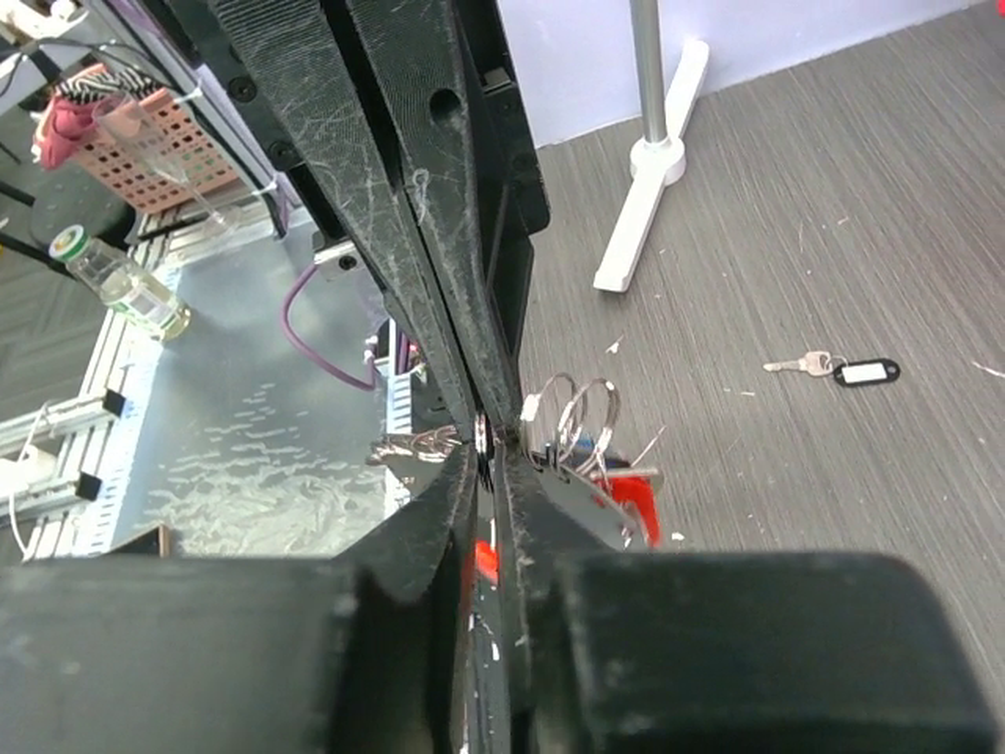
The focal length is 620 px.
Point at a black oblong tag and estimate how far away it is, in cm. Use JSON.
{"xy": [873, 369], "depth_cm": 49.2}
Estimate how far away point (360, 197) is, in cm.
14.4
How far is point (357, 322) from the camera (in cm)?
71.5
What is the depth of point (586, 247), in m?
0.662
